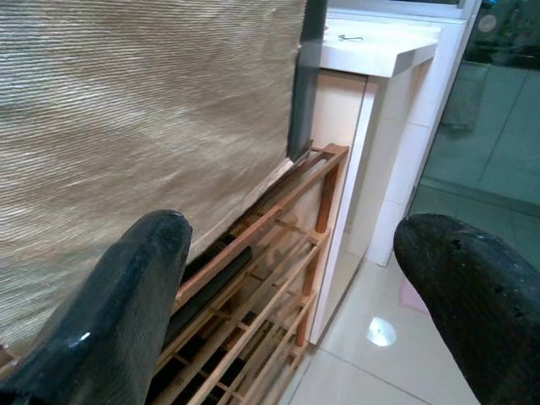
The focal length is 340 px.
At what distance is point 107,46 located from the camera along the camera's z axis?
175 mm

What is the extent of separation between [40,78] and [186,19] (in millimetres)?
96

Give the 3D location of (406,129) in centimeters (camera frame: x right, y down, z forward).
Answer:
(42.4, -21.1, 105.2)

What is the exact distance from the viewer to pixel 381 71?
532 millimetres

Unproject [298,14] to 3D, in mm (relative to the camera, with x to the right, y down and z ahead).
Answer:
(29, -182, 340)

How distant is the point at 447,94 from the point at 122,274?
1144 millimetres

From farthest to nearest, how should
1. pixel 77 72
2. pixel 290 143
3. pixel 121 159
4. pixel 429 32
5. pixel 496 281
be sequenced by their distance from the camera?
pixel 429 32, pixel 290 143, pixel 121 159, pixel 77 72, pixel 496 281

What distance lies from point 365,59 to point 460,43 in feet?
1.871

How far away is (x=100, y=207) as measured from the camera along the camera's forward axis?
0.643 feet

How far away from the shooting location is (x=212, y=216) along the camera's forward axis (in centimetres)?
30.3

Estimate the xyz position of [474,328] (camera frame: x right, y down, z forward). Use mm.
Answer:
(43, 28, 72)

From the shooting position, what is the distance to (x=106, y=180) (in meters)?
0.194

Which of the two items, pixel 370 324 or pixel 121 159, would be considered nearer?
pixel 121 159

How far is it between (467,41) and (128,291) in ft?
3.993

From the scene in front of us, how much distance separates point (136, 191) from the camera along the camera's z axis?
0.704ft

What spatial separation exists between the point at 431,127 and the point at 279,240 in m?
0.652

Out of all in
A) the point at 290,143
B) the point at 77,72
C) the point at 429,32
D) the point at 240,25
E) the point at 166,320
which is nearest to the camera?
the point at 166,320

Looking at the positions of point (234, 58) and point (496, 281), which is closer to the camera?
point (496, 281)

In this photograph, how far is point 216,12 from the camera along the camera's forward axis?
232 mm

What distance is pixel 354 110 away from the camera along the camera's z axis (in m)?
0.595

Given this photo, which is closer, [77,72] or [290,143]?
[77,72]

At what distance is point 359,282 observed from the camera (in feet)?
3.882

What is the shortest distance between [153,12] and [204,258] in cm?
21.9
